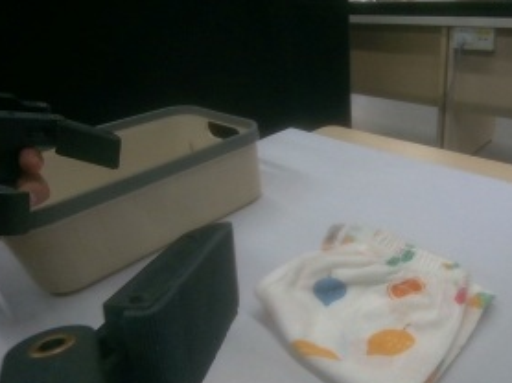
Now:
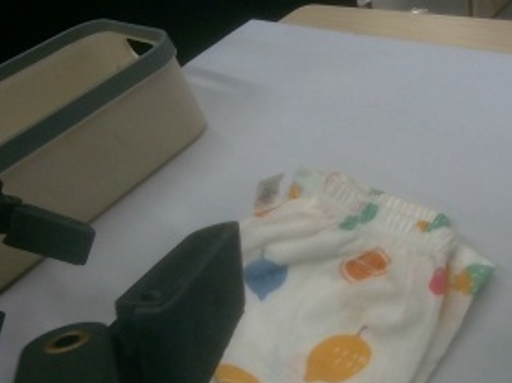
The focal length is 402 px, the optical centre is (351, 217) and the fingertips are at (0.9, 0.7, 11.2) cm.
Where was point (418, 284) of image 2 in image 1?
[446, 299]
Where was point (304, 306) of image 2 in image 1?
[362, 310]
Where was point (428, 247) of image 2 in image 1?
[452, 277]
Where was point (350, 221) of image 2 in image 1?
[394, 260]
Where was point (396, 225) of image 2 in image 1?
[428, 265]
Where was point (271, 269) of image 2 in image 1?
[334, 286]
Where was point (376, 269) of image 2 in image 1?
[414, 291]
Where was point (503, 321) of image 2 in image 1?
[502, 330]
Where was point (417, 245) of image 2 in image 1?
[444, 276]
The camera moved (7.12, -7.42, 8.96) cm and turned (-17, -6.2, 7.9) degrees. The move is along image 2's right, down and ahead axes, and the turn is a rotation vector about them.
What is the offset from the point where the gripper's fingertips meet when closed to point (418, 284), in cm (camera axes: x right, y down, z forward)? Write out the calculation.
Match in image 1: (446, 299)
Lens distortion: small
Without the rotation = (446, 299) rotated by (17, 6.2, -7.9) degrees = (495, 162)
Disparity in y = 162 - 284 = -122 px
Pixels from centre = 162 - 217 = -55 px
Depth = (focal length * move down - pixels from centre * move ahead) / disparity = (402 * (-7.42) - (-55) * 8.96) / (-122) = (-2982.84 - (-492.8)) / (-122) = -2490.04 / (-122) = 20.4 cm
Right of the camera = (x - centre x) * depth / focal length = (418 - 351) * 20.4 / 402 = 3.4 cm
Down from the camera = (y - centre y) * depth / focal length = (284 - 217) * 20.4 / 402 = 3.4 cm
From the fingertips = (right, down, depth) - fingertips = (3.4, 3.4, 20.4) - (0.9, 0.7, 11.2) = (2.5, 2.7, 9.2) cm
Between the fingers? no
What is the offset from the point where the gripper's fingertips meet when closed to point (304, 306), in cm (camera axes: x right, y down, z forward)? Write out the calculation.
Match in image 1: (362, 310)
Lens distortion: small
Without the rotation = (362, 310) rotated by (17, 6.2, -7.9) degrees = (410, 184)
Disparity in y = 184 - 306 = -122 px
Pixels from centre = 184 - 217 = -33 px
Depth = (focal length * move down - pixels from centre * move ahead) / disparity = (402 * (-7.42) - (-33) * 8.96) / (-122) = (-2982.84 - (-295.68)) / (-122) = -2687.16 / (-122) = 22.0 cm
Right of the camera = (x - centre x) * depth / focal length = (304 - 351) * 22.0 / 402 = -2.6 cm
Down from the camera = (y - centre y) * depth / focal length = (306 - 217) * 22.0 / 402 = 4.9 cm
From the fingertips = (right, down, depth) - fingertips = (-2.6, 4.9, 22.0) - (0.9, 0.7, 11.2) = (-3.5, 4.2, 10.8) cm
Between the fingers? no
